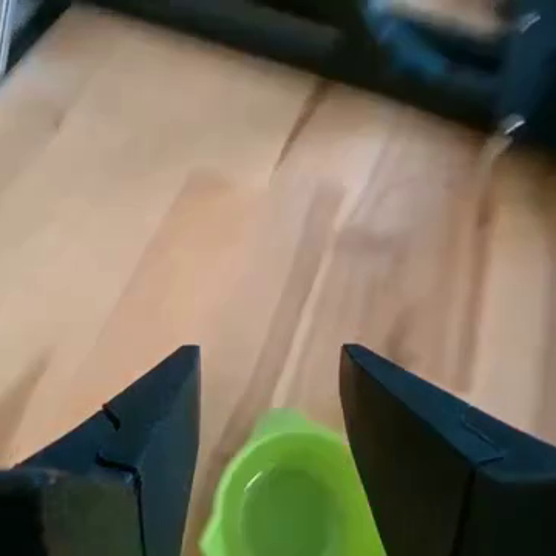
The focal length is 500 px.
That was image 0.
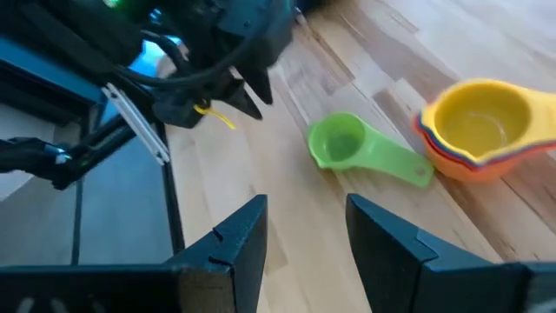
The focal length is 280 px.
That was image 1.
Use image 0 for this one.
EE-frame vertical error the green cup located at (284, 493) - 103 millimeters down.
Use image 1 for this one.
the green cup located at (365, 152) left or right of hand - Right.
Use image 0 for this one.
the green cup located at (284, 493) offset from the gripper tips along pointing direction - 71 millimeters.
